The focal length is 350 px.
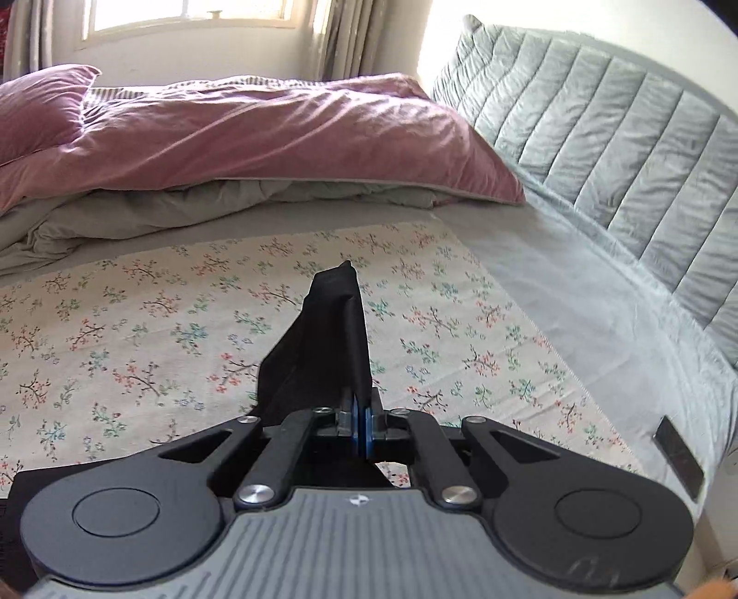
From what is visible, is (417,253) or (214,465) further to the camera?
(417,253)

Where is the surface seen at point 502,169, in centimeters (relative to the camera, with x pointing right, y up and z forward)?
(38.3, 38.4, 78.7)

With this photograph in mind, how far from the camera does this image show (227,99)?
0.516 m

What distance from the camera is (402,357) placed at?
0.405 meters

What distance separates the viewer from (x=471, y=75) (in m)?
1.107

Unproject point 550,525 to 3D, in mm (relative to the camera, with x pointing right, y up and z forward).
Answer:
(35, -38, 46)

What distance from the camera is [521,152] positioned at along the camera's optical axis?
3.184 feet

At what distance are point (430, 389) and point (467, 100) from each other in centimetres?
127.9

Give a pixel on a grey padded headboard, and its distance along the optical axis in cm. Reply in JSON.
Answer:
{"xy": [600, 134], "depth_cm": 70.8}

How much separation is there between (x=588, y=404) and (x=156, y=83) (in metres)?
2.452

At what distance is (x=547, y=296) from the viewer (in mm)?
563

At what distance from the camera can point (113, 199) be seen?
0.435 metres

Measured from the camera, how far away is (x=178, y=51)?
1.388 meters

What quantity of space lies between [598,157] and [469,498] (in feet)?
3.516

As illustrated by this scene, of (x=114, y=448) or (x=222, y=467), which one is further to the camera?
(x=114, y=448)

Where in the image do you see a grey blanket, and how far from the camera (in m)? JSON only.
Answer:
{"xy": [139, 217], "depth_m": 0.457}

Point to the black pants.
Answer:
[330, 341]

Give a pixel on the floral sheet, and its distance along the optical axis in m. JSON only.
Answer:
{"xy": [139, 323], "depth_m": 0.359}

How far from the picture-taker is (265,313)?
1.364 ft

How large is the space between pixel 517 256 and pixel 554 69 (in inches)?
31.78

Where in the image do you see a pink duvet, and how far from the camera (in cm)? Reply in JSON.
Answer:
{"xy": [258, 134], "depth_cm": 50.8}

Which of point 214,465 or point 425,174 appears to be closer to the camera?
point 214,465
